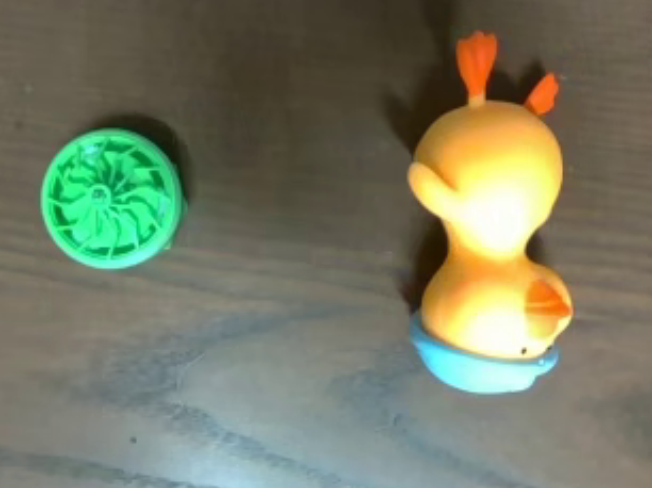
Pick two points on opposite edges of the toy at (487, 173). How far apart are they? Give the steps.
True size ≈ 12.2 cm
Endpoints: (484, 34), (494, 390)
Size in the image = sqrt((494 - 484)^2 + (390 - 34)^2) = 356 px
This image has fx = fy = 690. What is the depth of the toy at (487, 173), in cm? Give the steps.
Distance from the camera = focal length * true size / size in the image = 690 * 12.2 / 356 = 23.6 cm
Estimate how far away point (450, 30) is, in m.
0.28
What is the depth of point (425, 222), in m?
0.28
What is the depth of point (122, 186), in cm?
25.5
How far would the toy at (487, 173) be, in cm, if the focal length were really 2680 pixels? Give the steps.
Distance from the camera = focal length * true size / size in the image = 2680 * 12.2 / 356 = 91.8 cm
